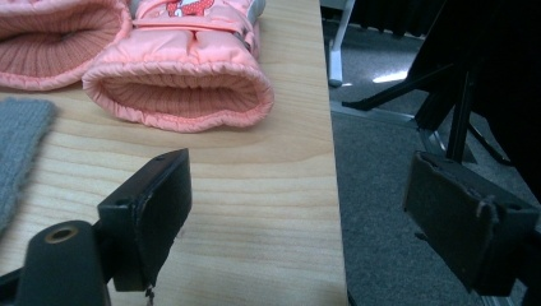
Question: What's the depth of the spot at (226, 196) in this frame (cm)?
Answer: Depth: 14.2 centimeters.

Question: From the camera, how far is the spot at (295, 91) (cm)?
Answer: Looks like 21.8 centimeters.

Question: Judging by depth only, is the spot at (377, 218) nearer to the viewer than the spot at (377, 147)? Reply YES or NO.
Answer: YES.

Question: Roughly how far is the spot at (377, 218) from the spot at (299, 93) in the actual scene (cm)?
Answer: About 78.4 centimeters.

